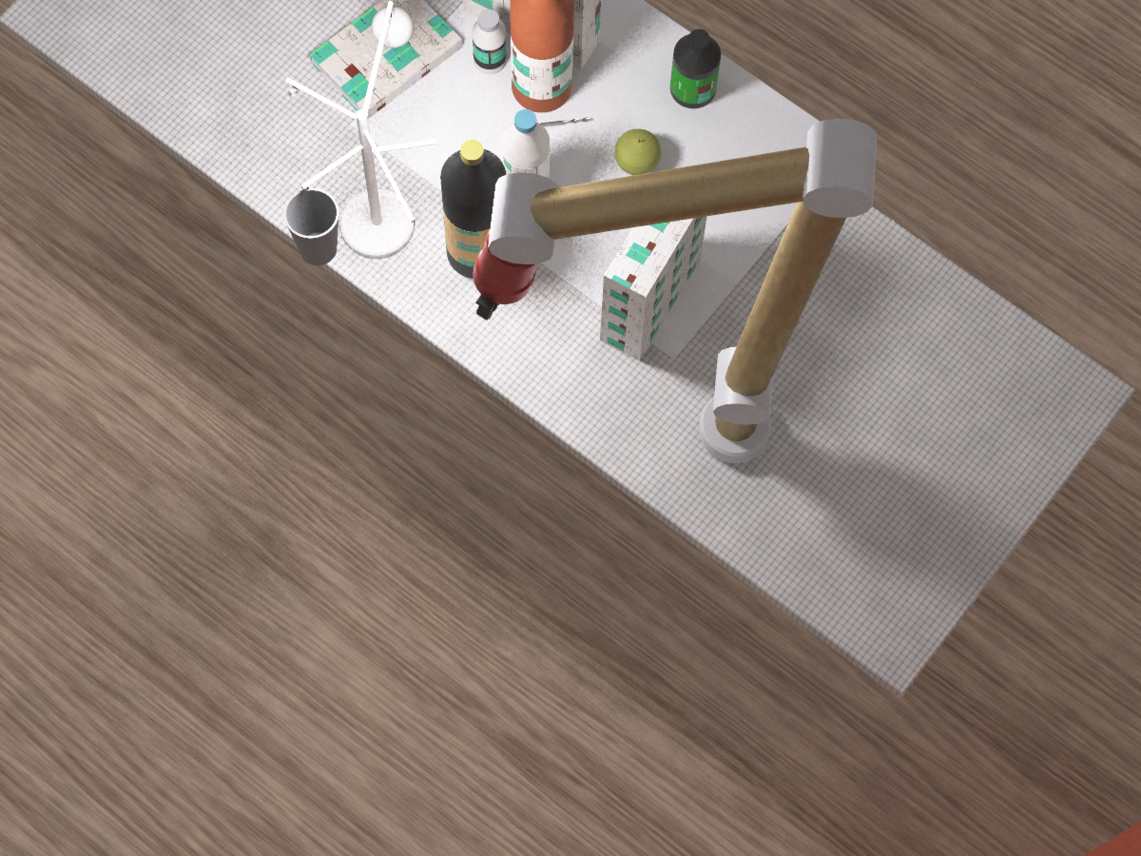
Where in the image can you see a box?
(647, 282)

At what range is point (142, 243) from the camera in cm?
420.1

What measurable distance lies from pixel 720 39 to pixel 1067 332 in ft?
2.649

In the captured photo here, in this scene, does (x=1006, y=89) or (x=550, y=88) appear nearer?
(x=550, y=88)

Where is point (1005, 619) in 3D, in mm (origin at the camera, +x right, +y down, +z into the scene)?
(708, 312, 3984)

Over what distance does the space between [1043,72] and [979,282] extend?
101.1cm

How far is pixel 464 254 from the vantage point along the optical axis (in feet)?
11.095

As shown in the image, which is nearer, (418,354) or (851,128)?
(851,128)

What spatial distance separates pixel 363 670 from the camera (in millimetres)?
3940

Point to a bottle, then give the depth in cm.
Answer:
(489,43), 348.7 cm

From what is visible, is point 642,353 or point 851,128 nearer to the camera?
point 851,128

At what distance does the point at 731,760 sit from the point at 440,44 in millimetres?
1222

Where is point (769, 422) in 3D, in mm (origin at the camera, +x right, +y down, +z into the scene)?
(272, -7, 3346)

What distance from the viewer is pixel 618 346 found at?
134.11 inches

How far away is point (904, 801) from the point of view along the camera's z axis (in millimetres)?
3876

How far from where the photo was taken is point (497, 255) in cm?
281.1

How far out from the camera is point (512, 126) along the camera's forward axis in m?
3.341

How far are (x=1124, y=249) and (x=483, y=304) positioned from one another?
5.443ft

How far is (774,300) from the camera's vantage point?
9.502ft
